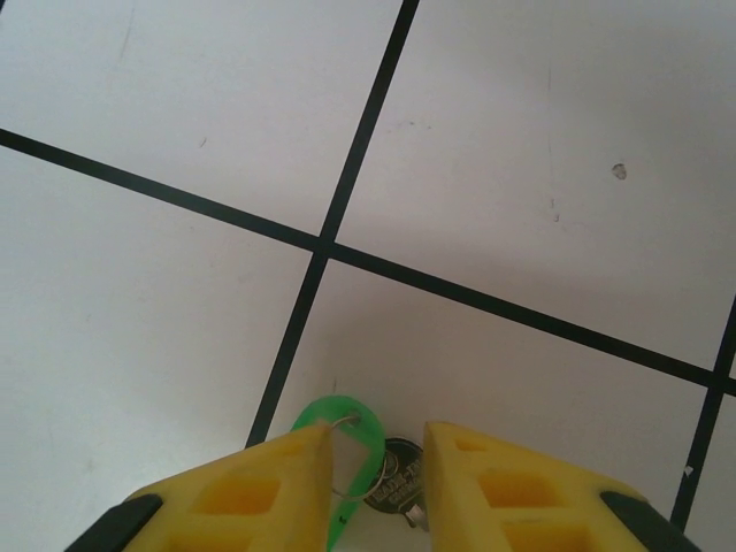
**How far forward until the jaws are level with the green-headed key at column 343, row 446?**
1.0 cm

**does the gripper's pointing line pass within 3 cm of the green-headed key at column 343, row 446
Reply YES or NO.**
YES

